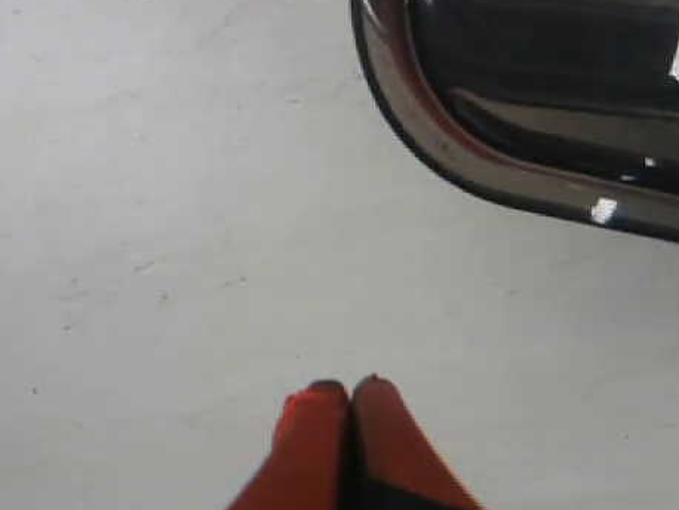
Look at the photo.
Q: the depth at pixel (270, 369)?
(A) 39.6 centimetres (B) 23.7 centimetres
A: B
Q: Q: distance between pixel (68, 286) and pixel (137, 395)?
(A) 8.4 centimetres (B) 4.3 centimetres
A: B
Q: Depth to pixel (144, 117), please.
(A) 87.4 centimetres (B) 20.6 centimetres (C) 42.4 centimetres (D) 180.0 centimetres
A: B
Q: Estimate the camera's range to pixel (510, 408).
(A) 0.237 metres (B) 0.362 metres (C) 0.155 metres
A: A
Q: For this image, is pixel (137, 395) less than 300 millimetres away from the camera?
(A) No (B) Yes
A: B
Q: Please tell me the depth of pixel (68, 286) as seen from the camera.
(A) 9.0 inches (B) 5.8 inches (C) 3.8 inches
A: A
